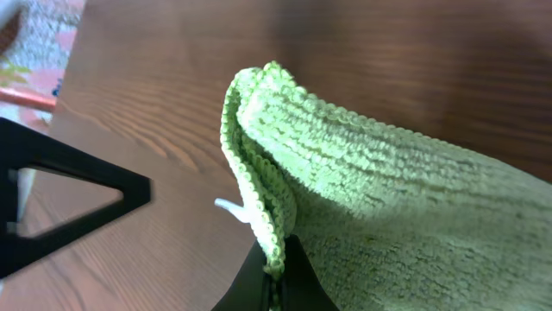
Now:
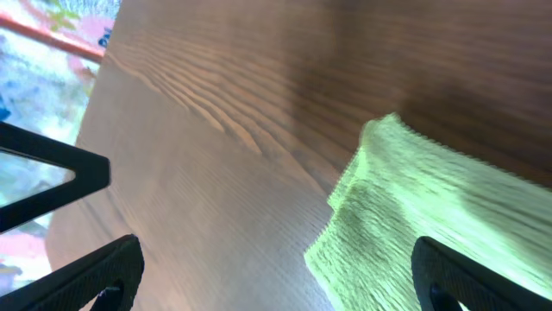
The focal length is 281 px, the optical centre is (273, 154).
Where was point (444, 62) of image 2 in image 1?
[324, 72]
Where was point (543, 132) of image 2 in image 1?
[391, 115]
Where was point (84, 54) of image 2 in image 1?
[38, 106]
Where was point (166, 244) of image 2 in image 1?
[121, 274]
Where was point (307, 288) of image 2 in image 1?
hidden
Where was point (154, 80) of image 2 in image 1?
[104, 120]
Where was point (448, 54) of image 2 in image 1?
[326, 66]
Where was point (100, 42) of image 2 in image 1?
[54, 93]
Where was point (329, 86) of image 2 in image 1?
hidden
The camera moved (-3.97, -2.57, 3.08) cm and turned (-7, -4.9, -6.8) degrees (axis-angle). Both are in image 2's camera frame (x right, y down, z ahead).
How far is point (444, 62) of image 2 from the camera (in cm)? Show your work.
Same point in image 1: (324, 72)
Lens distortion: small
Without the rotation = (324, 72) rotated by (7, 4.9, 6.8) degrees = (364, 40)
Disparity in x = 364 - 444 = -80 px
Pixels from centre = 364 - 273 = 91 px
Depth = (focal length * move right - pixels from centre * move ahead) / disparity = (281 * (-3.97) - 91 * 3.08) / (-80) = (-1115.57 - 280.28) / (-80) = -1395.85 / (-80) = 17.4 cm
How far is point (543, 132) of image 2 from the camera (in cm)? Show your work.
Same point in image 1: (391, 115)
Lens distortion: small
Without the rotation = (391, 115) rotated by (7, 4.9, 6.8) degrees = (430, 94)
Disparity in x = 430 - 543 = -113 px
Pixels from centre = 430 - 273 = 157 px
Depth = (focal length * move right - pixels from centre * move ahead) / disparity = (281 * (-3.97) - 157 * 3.08) / (-113) = (-1115.57 - 483.56) / (-113) = -1599.13 / (-113) = 14.2 cm
